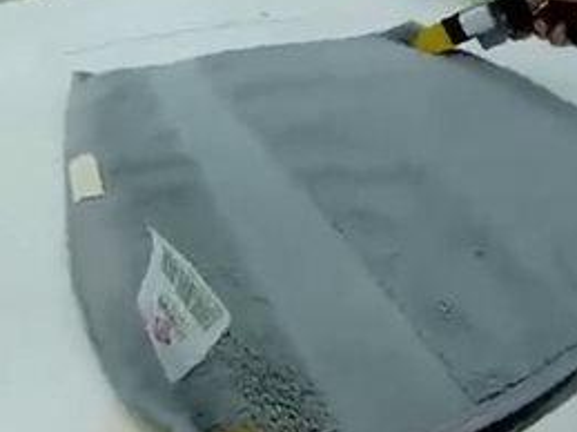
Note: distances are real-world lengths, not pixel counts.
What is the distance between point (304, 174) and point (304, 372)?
4.27 inches

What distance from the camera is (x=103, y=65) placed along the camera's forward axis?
0.39 m

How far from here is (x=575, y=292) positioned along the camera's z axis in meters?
0.16

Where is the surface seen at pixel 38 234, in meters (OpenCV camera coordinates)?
(-0.114, 0.008, 0.196)

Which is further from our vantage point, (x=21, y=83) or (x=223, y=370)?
(x=21, y=83)

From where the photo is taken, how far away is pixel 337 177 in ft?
0.72

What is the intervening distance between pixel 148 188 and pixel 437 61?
29.7 centimetres

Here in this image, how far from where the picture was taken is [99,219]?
195mm

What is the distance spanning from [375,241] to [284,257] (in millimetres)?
38

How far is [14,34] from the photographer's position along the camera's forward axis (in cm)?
54.0

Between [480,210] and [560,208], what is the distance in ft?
0.16

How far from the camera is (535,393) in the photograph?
131 mm

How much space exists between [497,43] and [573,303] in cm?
30.7

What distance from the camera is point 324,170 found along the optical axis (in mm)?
226

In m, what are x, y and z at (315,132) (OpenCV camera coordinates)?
(0.015, -0.045, 0.256)

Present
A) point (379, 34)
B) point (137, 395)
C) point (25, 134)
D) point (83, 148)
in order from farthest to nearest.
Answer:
point (379, 34) > point (25, 134) > point (83, 148) > point (137, 395)

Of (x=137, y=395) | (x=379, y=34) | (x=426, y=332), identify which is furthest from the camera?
(x=379, y=34)

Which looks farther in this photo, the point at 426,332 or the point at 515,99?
the point at 515,99

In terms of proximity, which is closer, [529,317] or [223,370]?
[223,370]

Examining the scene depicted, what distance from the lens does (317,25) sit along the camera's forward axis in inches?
20.15

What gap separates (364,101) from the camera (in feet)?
0.96

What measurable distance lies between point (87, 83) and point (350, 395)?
306 mm

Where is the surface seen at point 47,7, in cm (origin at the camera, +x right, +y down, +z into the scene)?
(-41.0, -37.4, 69.6)
